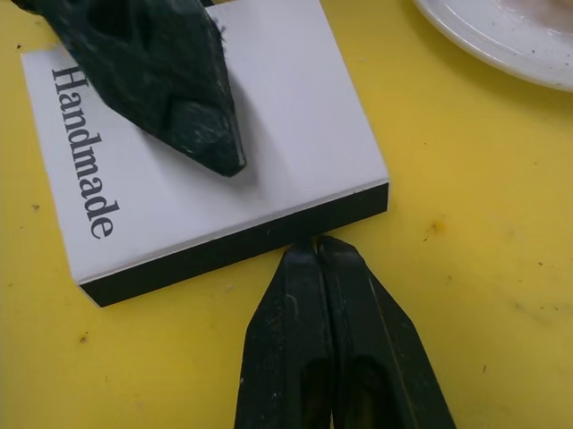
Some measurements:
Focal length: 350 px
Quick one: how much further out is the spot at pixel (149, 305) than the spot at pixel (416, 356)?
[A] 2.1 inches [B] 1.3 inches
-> B
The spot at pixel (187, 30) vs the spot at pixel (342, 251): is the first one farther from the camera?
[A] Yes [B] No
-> B
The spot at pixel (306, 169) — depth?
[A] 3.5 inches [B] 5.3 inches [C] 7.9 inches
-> A
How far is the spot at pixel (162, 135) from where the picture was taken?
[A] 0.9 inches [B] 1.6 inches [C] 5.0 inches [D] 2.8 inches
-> D
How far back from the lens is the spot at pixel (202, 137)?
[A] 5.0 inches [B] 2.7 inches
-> B
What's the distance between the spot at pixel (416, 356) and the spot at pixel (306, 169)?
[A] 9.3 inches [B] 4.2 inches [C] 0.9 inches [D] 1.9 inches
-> D
